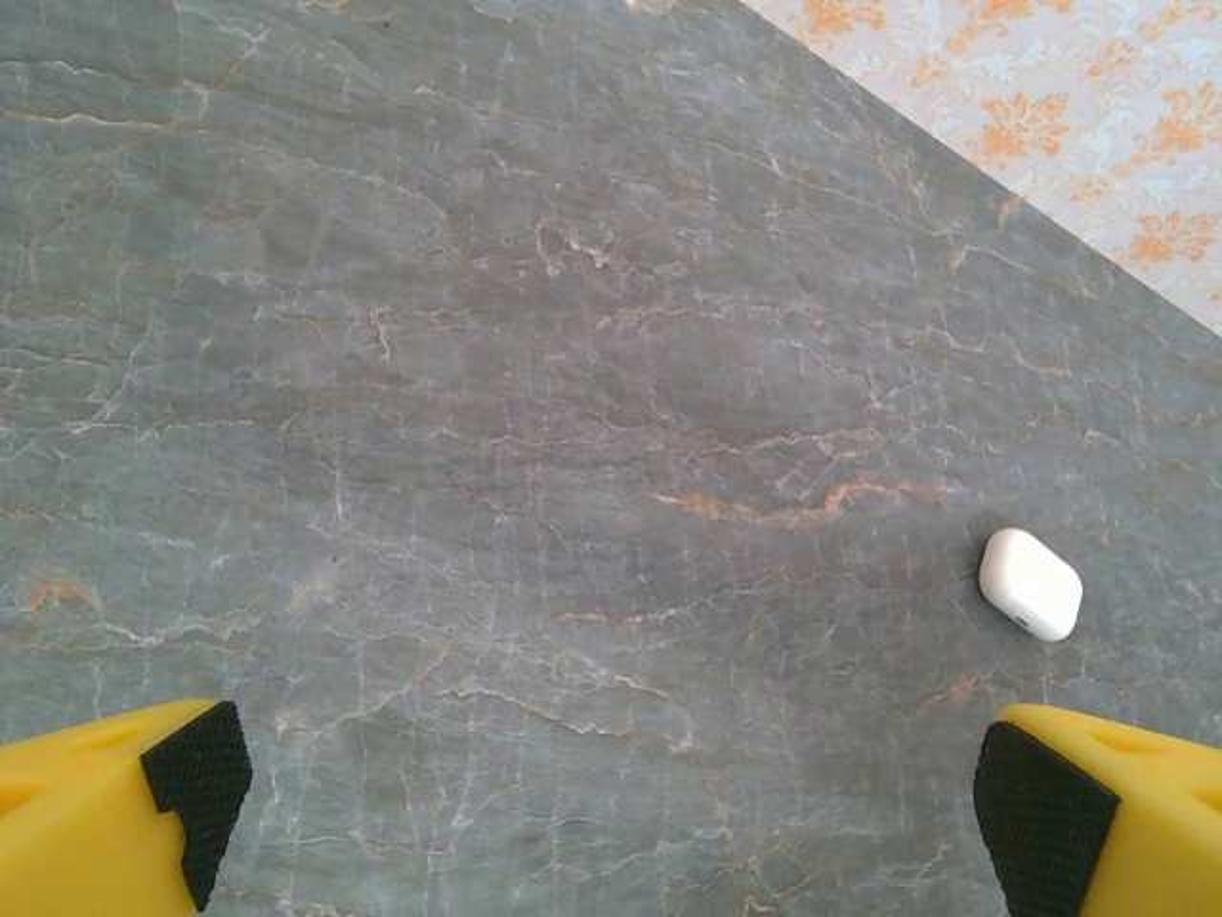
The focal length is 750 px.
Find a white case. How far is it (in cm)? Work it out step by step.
Pixel: (1032, 583)
Edge pixels: (985, 549), (1076, 621)
Span in pixels = sqrt((1076 - 985)^2 + (621 - 549)^2) = 116 px
Physical span ≈ 6.0 cm
Depth = focal length * physical span / span in pixels = 750 * 6.0 / 116 = 38.8 cm
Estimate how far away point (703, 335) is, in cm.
36.5
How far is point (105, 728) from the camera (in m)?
0.080
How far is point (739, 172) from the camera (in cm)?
40.6
